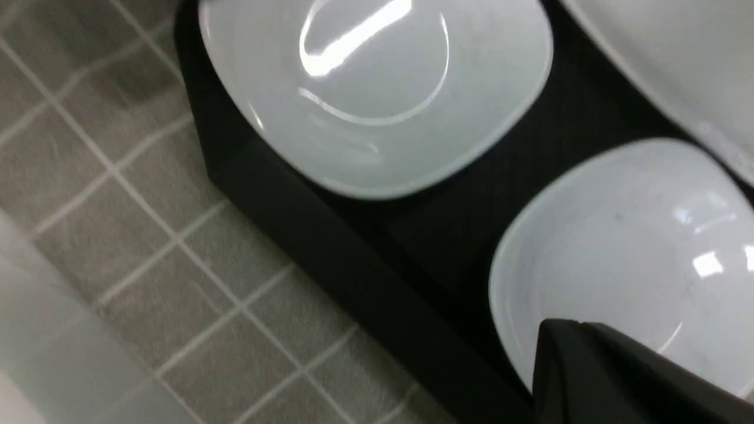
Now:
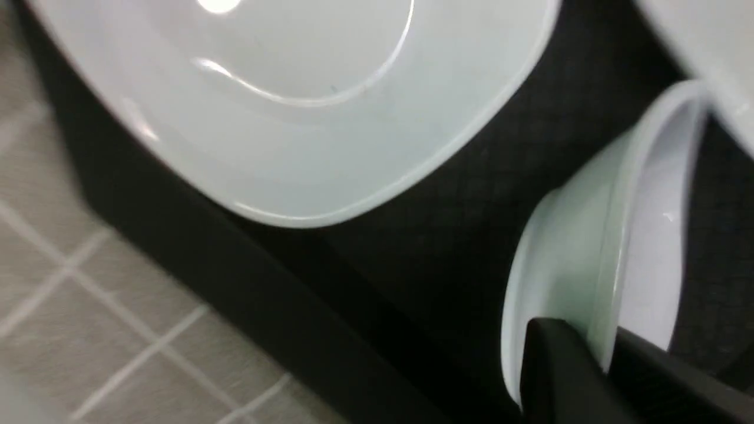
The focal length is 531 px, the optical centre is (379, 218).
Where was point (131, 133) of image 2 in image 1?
[252, 126]
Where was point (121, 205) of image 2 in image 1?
[237, 181]
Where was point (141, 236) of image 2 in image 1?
[250, 206]
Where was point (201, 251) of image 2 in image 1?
[294, 220]
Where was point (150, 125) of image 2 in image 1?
[266, 120]
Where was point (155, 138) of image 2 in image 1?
[269, 129]
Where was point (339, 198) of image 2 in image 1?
[401, 179]
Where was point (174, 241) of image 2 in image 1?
[274, 211]
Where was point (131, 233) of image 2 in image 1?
[243, 204]
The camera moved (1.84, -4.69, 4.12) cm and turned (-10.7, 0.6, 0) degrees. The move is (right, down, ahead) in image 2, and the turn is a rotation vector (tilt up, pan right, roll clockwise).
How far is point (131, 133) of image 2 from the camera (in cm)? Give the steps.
Match in image 1: (252, 126)
Lens distortion: small
With the camera's turn undone = (252, 126) rotated by (10.7, -0.6, 0) degrees = (239, 19)
Disparity in y = 19 − 133 = -114 px
Pixels from centre = 19 − 218 = -199 px
Depth = (focal length × move down − pixels from centre × move ahead) ÷ disparity = (531 × (-4.69) − (-199) × 4.12) ÷ (-114) = (-2490.39 − (-819.88)) ÷ (-114) = -1670.51 ÷ (-114) = 14.7 cm
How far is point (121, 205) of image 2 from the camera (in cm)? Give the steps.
Match in image 1: (237, 181)
Lens distortion: small
With the camera's turn undone = (237, 181) rotated by (10.7, -0.6, 0) degrees = (226, 79)
Disparity in y = 79 − 205 = -126 px
Pixels from centre = 79 − 218 = -139 px
Depth = (focal length × move down − pixels from centre × move ahead) ÷ disparity = (531 × (-4.69) − (-139) × 4.12) ÷ (-126) = (-2490.39 − (-572.68)) ÷ (-126) = -1917.71 ÷ (-126) = 15.2 cm
